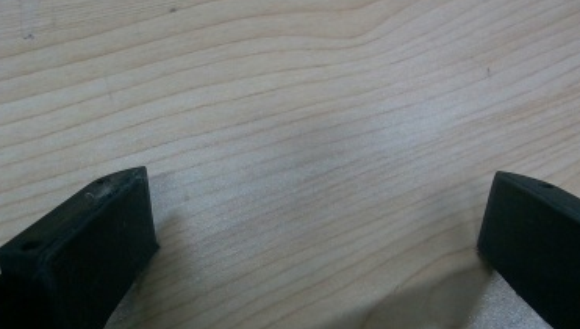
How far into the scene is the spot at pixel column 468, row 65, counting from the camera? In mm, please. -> 125 mm from the camera.
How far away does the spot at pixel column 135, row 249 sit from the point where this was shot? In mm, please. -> The spot at pixel column 135, row 249 sits about 75 mm away.
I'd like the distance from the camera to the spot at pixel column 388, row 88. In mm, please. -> It's about 120 mm away.
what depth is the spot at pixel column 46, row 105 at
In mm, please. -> 114 mm.
